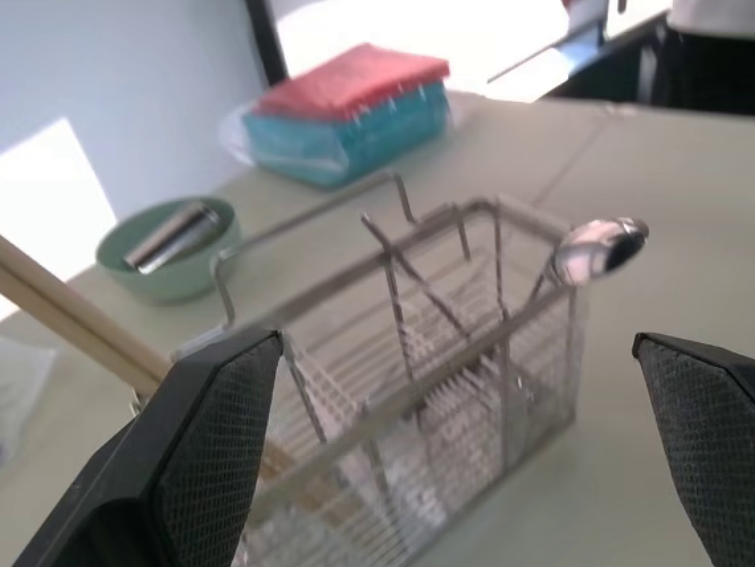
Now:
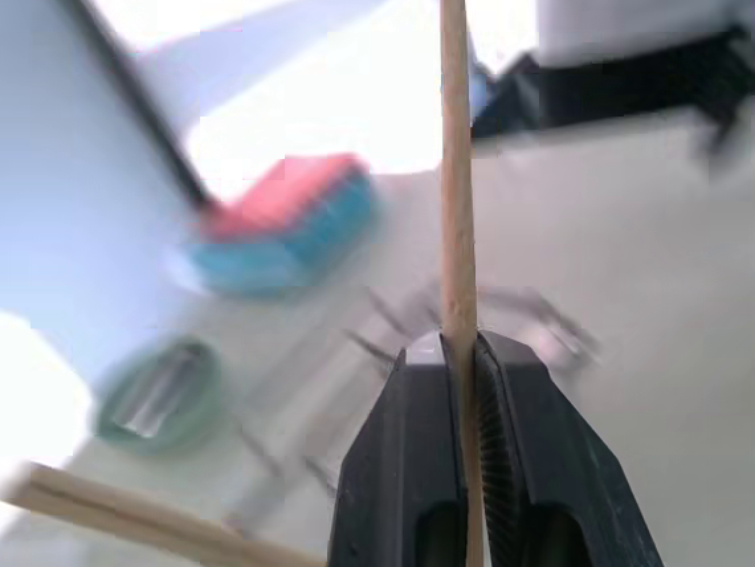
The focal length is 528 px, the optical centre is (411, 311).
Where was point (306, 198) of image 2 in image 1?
[371, 88]
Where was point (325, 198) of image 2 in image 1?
[391, 95]
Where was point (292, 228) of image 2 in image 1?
[346, 114]
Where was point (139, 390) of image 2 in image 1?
[150, 228]
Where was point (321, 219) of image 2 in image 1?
[379, 115]
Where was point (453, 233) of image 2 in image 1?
moved
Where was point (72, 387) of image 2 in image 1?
[97, 218]
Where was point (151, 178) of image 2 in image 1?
[227, 34]
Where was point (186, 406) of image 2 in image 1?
[188, 256]
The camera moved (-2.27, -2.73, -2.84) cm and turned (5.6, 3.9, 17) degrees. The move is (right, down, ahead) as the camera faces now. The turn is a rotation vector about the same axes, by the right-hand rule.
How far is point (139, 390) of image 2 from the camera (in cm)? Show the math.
Match in image 1: (150, 228)
Lens distortion: small
Without the rotation = (150, 228) rotated by (-5.6, -3.9, -17) degrees = (99, 365)
Disparity in x = 99 - 139 = -40 px
Pixels from centre = 99 - 411 = -312 px
Depth = (focal length * move right - pixels from centre * move ahead) / disparity = (528 * (-2.27) - (-312) * (-2.84)) / (-40) = (-1198.56 - 886.08) / (-40) = -2084.64 / (-40) = 52.1 cm
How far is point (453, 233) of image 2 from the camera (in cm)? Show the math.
Match in image 1: it moved, so can't triangulate
Depth ~ 9.9 cm
